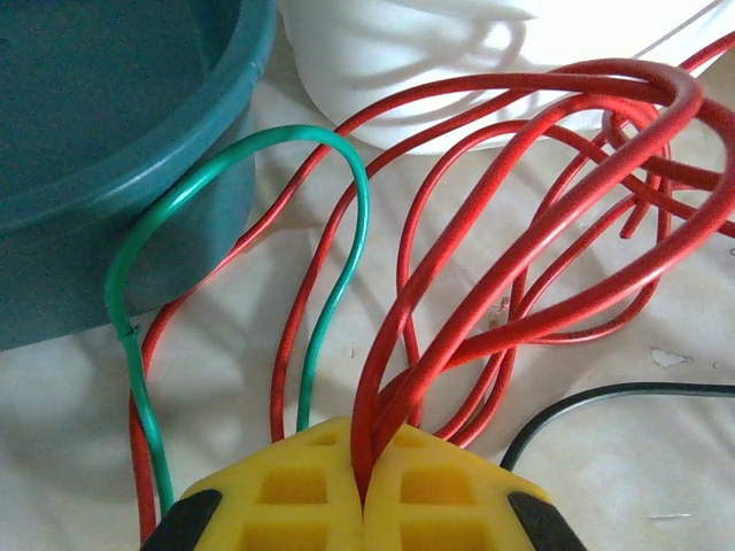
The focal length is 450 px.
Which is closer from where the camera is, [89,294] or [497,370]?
[89,294]

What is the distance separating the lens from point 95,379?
113mm

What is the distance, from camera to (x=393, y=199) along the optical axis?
14.2 centimetres

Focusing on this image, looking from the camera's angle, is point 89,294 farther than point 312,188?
No

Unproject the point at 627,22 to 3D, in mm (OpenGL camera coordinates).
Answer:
(57, 55, -96)

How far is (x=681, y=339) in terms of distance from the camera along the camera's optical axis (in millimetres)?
131

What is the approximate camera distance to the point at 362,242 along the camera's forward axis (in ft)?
0.409

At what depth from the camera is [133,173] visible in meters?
0.061

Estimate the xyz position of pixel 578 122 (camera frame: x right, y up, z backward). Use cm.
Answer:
(6.9, 4.9, -14.1)

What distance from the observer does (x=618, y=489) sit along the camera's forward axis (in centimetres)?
11.3

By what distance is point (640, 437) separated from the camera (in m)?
0.118

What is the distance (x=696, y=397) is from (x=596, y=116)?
0.087m

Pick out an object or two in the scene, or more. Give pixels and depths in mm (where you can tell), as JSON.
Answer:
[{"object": "tabletop", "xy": [678, 460], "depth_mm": 117}, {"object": "green cable", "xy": [363, 200]}, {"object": "black cable", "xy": [609, 394]}]

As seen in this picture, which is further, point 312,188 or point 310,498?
point 312,188

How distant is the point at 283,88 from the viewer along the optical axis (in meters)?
0.157

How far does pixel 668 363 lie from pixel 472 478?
0.093 metres

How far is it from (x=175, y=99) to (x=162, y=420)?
0.100 metres

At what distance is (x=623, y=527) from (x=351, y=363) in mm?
78
